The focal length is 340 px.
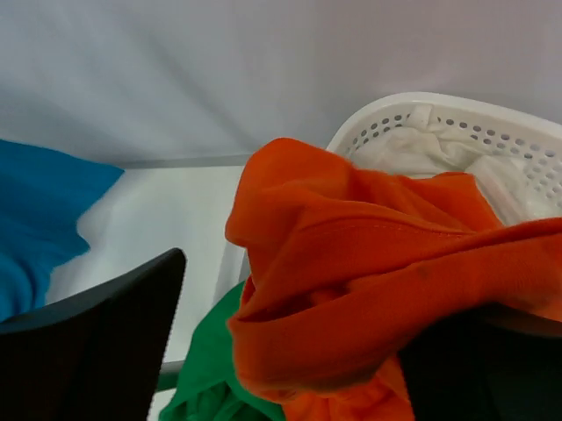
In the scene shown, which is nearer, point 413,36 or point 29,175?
point 413,36

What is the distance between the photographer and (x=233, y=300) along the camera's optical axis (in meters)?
0.285

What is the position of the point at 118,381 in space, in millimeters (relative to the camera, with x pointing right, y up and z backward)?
(-45, -45, -92)

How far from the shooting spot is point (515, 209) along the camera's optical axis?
0.275 m

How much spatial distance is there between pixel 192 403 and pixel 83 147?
407 mm

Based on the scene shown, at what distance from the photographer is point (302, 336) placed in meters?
0.085

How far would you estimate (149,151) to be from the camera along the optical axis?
489mm

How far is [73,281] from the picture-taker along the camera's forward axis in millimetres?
494

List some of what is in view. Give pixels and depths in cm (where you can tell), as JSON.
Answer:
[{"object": "basket", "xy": [457, 114], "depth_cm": 30.3}, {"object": "orange garment", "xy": [351, 237]}]

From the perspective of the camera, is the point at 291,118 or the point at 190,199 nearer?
the point at 291,118

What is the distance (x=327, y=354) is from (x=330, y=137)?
1.128 ft

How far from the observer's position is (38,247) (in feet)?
1.346

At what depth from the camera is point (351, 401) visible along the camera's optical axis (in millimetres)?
185

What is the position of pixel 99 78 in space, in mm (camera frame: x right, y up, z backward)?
(-186, 135, -341)

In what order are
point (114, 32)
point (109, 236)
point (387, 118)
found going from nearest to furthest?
point (114, 32)
point (387, 118)
point (109, 236)

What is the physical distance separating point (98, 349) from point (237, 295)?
0.207 metres

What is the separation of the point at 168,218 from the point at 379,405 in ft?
1.219

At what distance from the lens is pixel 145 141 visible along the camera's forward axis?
463mm
